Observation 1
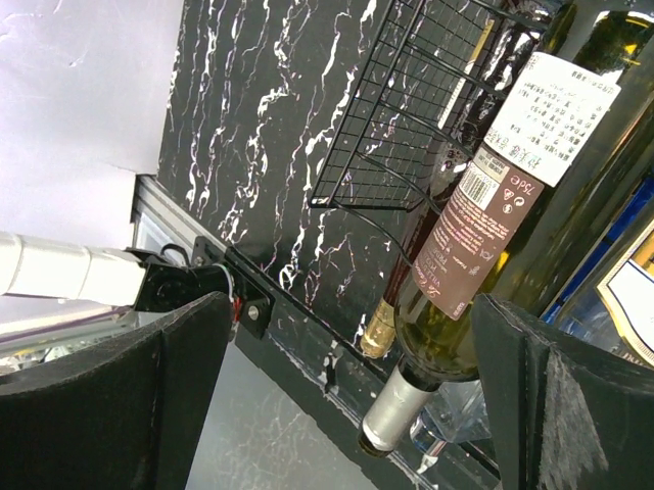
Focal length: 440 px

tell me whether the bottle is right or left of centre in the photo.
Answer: right
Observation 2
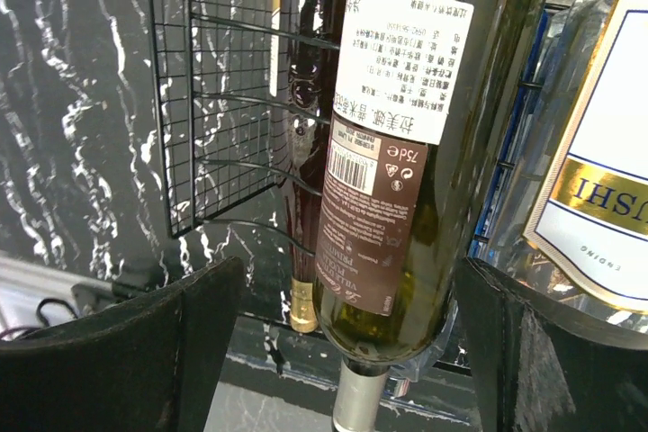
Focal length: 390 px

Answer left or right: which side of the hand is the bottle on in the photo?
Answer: right
